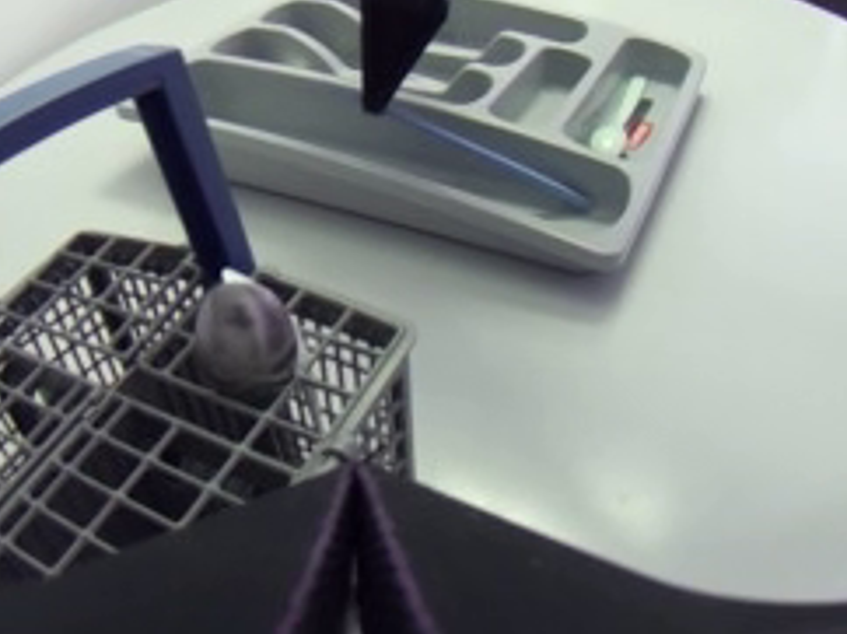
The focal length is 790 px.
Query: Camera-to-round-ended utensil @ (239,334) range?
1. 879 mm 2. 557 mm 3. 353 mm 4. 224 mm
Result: 4
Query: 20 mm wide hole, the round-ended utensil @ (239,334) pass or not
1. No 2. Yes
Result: 1
